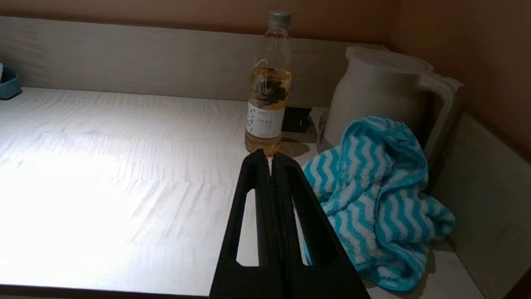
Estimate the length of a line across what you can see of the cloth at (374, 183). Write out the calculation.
Real size ~ 19.9 cm
Opposite edges: (346, 129), (423, 274)
Size in the image = sqrt((423 - 346)**2 + (274 - 129)**2) = 164 px
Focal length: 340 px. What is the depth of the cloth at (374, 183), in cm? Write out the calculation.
Depth = focal length * real size / size in the image = 340 * 19.9 / 164 = 41.3 cm
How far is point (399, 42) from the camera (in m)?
0.677
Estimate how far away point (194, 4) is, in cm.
69.7
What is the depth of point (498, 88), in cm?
41.1
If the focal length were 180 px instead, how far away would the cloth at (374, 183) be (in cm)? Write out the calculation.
Depth = focal length * real size / size in the image = 180 * 19.9 / 164 = 21.8 cm
